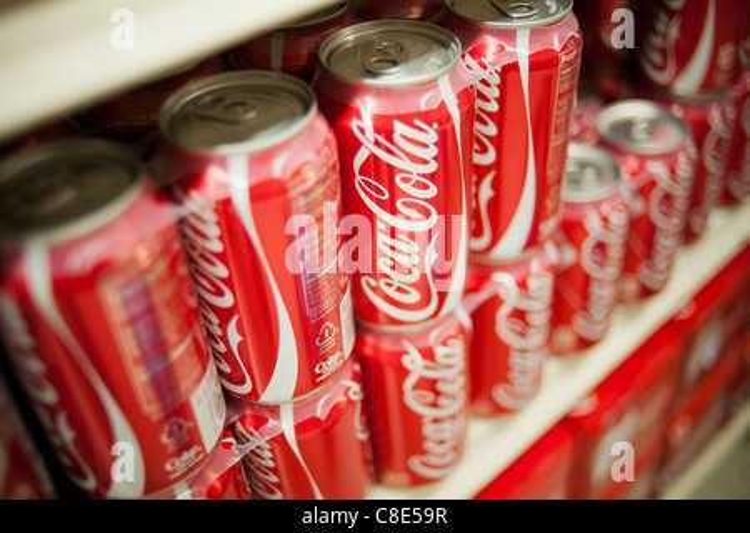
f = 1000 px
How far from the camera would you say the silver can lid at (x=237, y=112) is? 0.349 metres.
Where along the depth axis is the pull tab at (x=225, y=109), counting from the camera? Maybe 0.351 metres.
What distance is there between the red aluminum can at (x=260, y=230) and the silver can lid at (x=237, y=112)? approx 0.045 metres
